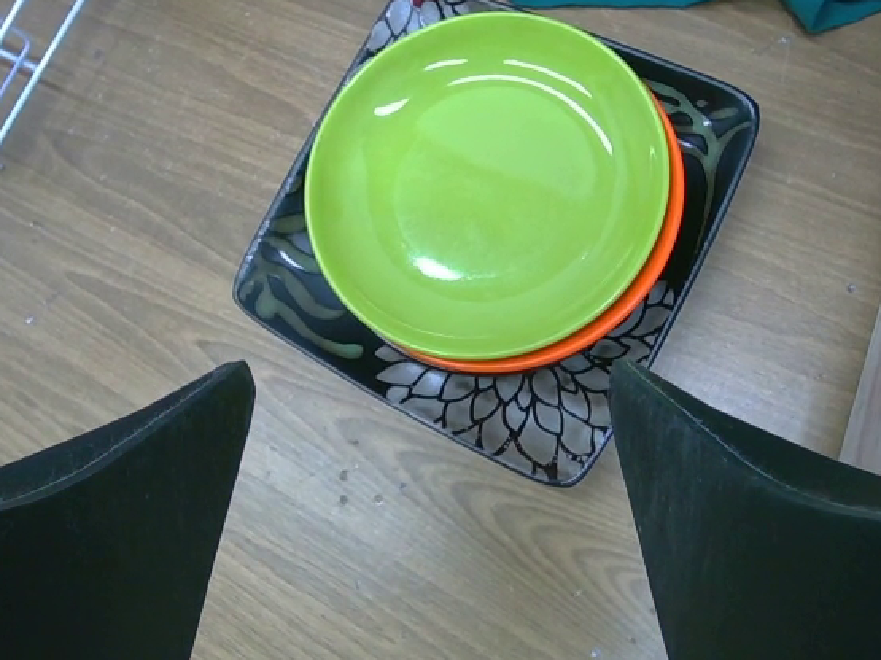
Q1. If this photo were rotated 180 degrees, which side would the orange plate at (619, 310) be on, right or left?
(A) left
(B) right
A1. (A) left

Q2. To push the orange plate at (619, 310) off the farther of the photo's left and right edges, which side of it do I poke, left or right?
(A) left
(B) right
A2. (B) right

